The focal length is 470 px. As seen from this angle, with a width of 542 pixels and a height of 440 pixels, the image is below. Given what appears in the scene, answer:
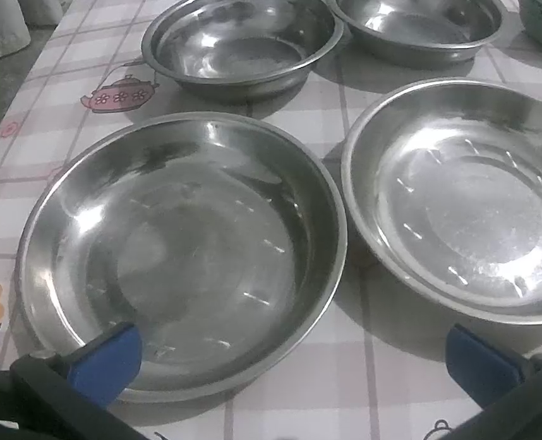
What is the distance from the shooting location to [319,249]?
27.3 cm

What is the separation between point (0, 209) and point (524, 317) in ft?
1.231

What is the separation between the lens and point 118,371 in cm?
12.9

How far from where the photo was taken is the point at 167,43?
395 millimetres

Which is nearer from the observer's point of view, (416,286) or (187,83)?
(416,286)

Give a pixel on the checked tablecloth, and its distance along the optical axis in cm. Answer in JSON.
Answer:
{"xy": [352, 393], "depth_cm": 23.5}

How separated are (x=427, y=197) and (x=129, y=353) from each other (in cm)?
23.2

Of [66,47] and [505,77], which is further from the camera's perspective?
[66,47]

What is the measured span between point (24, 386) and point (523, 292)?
26.7 cm

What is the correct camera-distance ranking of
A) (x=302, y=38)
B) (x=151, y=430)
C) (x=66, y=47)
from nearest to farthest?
(x=151, y=430)
(x=302, y=38)
(x=66, y=47)

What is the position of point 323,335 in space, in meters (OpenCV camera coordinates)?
(0.029, 0.065, 0.257)

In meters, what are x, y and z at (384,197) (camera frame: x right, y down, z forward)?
(0.073, -0.015, 0.299)

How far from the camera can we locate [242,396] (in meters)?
0.239

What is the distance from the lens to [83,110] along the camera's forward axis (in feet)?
1.315

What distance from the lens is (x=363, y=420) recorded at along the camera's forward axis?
0.737ft

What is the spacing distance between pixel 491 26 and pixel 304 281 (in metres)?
0.299

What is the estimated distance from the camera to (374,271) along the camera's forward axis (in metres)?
0.277

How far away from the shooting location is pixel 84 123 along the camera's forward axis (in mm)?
390
